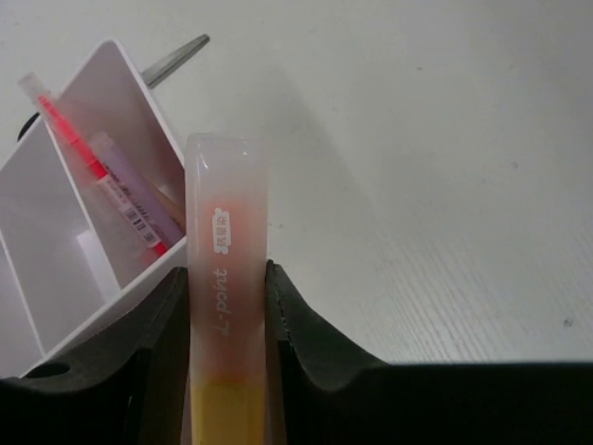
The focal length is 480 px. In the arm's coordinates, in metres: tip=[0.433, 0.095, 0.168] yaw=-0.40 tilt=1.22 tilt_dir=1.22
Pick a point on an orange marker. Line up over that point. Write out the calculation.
Orange marker: at (225, 202)
Going straight down, the gripper lands at: (229, 278)
Offset right in the picture ≈ 0.002 m
Offset up in the picture ≈ 0.018 m
Picture right, in the arm's axes = (cos(yaw), sin(yaw)) = (cos(-0.40), sin(-0.40)) = (0.921, -0.389)
Picture up, in the arm's axes = (-sin(yaw), cos(yaw)) = (0.389, 0.921)
Move = offset right × picture right + offset up × picture up = 0.002 × (0.921, -0.389) + 0.018 × (0.389, 0.921) = (0.009, 0.016) m
New position = tip + move = (0.433, 0.095) + (0.009, 0.016) = (0.442, 0.111) m
Length of the move = √(0.009² + 0.016²) = 0.018 m
Lined up already (within 0.02 m)? 0.018 < 0.02, so yes
